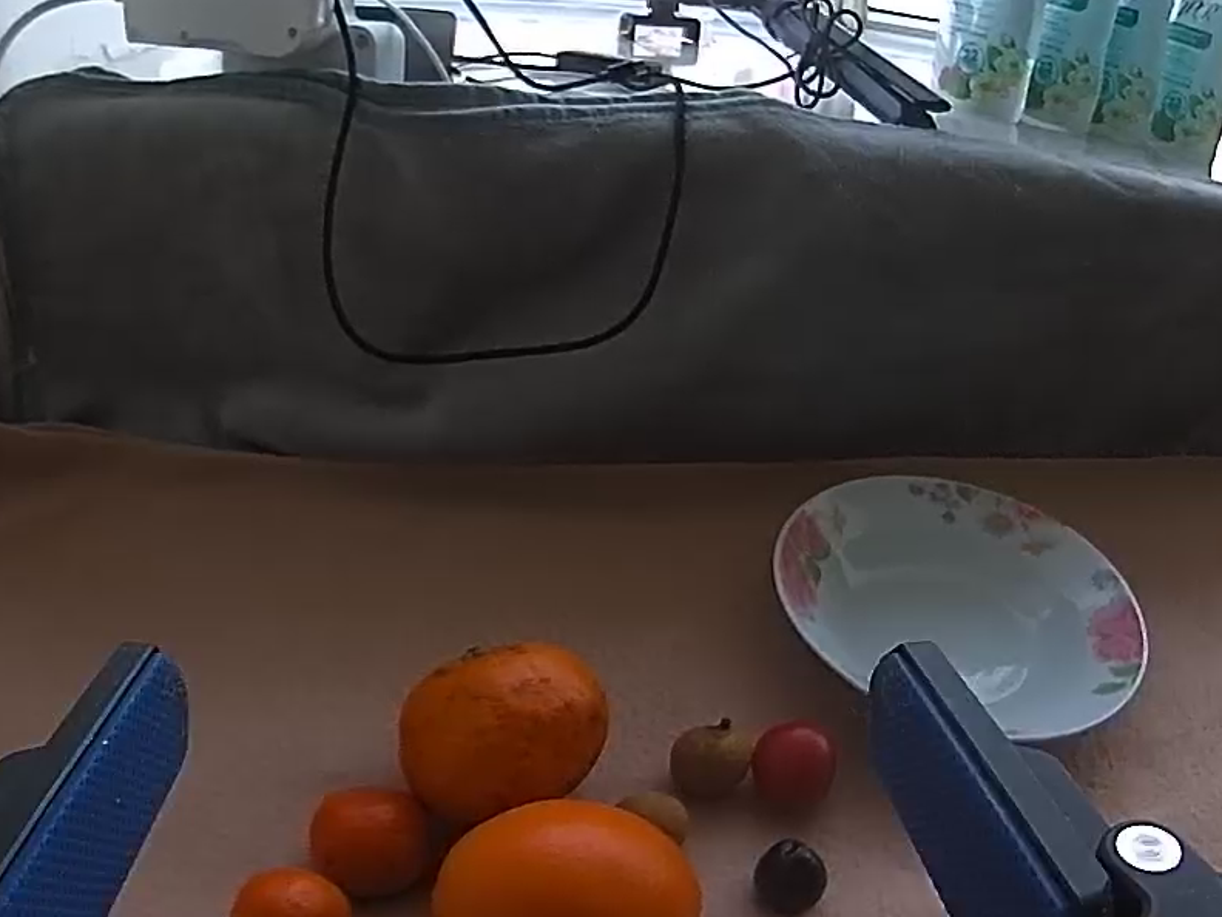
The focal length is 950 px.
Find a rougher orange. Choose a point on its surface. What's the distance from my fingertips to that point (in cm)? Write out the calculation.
Where the fingertips would meet: pixel (527, 639), depth ≈ 13.1 cm
Rougher orange: pixel (502, 727), depth ≈ 27.6 cm
Ahead = object depth - fingertip depth = 27.6 - 13.1 = 14.5 cm
Right of the fingertips ≈ -0.8 cm
Down from the fingertips ≈ 6.7 cm
Distance = √(ahead² + right² + down²) = √(14.5² + (-0.8)² + 6.7²) = 16.0 cm
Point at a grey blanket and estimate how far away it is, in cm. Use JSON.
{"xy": [702, 280], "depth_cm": 43.8}
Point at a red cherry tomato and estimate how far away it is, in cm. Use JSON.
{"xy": [795, 761], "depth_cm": 31.0}
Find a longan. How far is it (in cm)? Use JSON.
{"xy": [710, 758], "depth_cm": 31.4}
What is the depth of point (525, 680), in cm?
28.8
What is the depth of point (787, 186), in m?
0.424
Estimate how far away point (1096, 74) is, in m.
0.569
